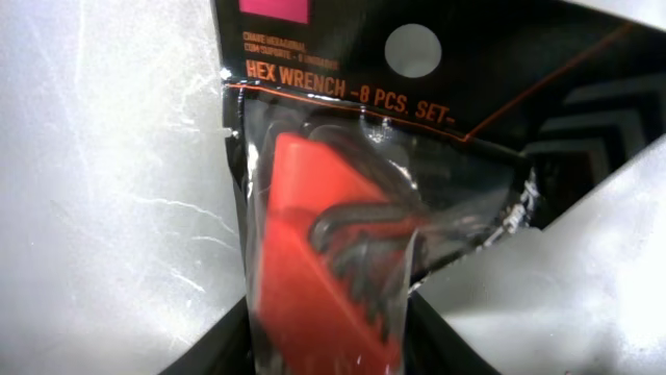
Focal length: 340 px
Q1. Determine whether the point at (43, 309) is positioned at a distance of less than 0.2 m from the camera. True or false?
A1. true

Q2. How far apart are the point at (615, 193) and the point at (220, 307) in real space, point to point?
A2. 0.114 m

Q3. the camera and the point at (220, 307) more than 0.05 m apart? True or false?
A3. true

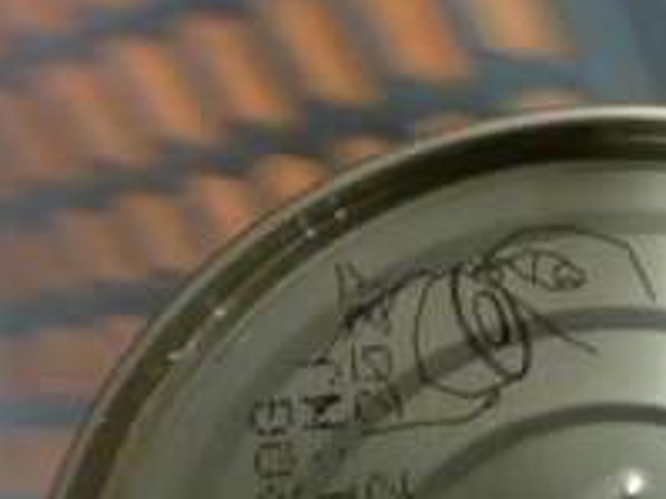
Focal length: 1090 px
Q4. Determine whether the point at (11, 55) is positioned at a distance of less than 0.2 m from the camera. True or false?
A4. false

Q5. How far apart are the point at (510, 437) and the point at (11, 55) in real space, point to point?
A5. 0.223 m

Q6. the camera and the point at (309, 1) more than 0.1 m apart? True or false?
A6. true

